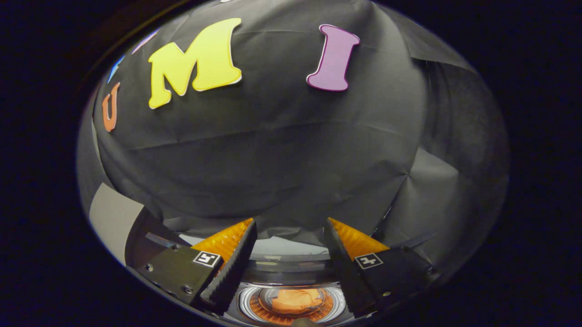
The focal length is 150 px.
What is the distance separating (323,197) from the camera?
59.3cm

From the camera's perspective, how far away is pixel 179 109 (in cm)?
32.0

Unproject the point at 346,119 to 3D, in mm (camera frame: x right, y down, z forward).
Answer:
(160, -180, 423)

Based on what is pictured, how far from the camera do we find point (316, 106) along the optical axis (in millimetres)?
396

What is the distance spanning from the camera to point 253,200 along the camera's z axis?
1.884ft

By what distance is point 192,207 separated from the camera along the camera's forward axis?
0.536m

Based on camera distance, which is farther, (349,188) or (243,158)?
(349,188)

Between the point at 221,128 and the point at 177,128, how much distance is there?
17.3 cm

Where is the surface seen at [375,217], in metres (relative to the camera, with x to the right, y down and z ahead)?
(0.393, 0.268, 0.616)

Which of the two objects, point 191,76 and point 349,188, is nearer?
point 191,76

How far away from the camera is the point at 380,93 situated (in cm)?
35.3

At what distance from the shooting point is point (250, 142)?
17.32 inches

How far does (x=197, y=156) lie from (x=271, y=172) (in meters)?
0.278

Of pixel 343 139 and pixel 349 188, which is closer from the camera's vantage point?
pixel 343 139

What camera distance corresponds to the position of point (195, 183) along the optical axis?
0.502 meters

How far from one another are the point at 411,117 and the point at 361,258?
0.573m

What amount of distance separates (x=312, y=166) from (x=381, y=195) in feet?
1.186
